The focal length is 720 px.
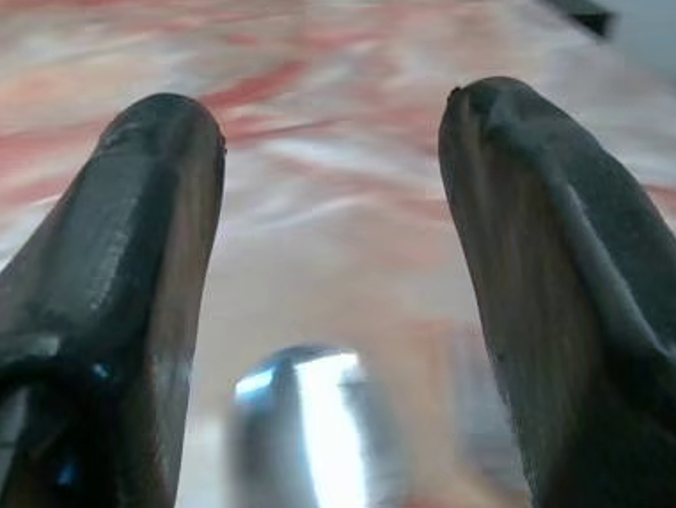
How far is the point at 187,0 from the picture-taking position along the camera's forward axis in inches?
19.41

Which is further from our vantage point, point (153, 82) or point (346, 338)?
point (153, 82)

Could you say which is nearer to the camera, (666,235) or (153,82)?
(666,235)

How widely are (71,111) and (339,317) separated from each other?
197 millimetres

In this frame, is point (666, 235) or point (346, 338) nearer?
point (666, 235)

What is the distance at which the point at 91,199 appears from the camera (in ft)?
0.217

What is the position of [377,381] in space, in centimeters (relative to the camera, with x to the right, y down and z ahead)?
(1.1, 3.5, 20.5)

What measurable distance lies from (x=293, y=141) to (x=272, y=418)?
0.556ft

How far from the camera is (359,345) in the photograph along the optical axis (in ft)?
0.711

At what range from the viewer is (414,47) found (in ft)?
1.447

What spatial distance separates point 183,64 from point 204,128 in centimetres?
33.1

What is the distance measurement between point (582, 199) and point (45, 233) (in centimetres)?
4.9

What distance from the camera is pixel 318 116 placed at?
0.353 meters

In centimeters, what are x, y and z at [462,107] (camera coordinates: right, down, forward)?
(1.6, -1.9, 9.4)

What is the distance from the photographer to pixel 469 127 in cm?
9.0

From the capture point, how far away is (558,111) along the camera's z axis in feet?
0.271

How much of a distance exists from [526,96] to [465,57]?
36.2 cm

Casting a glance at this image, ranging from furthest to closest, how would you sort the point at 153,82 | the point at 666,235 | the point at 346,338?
1. the point at 153,82
2. the point at 346,338
3. the point at 666,235

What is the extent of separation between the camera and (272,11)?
48.0cm

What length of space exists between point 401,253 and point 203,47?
226mm

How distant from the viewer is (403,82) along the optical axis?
0.394 m

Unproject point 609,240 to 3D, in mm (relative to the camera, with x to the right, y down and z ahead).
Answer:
(23, -1, 63)

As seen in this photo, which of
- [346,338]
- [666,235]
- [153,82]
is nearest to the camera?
[666,235]
